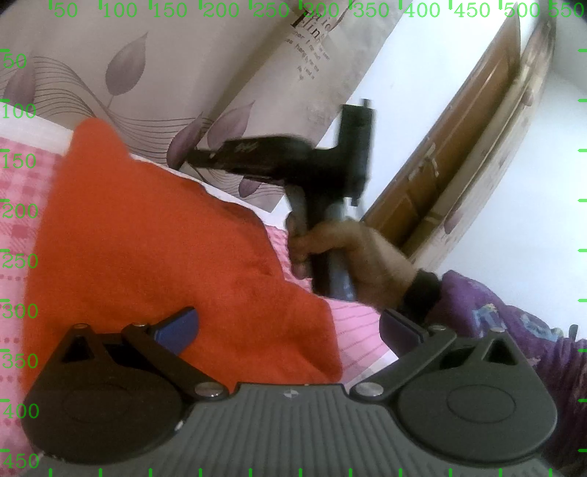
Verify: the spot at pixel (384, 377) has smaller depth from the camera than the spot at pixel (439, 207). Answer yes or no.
Yes.
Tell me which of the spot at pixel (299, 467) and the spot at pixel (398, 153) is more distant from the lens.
The spot at pixel (398, 153).
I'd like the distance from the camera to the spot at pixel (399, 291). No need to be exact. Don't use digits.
Twenty-five centimetres.
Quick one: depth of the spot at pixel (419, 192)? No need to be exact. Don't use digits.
One hundred centimetres.
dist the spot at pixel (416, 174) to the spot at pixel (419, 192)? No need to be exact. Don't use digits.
Thirteen centimetres.
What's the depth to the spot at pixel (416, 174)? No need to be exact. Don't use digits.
Ninety centimetres.
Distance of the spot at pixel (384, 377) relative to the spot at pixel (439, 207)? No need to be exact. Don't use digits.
One hundred twenty-five centimetres.
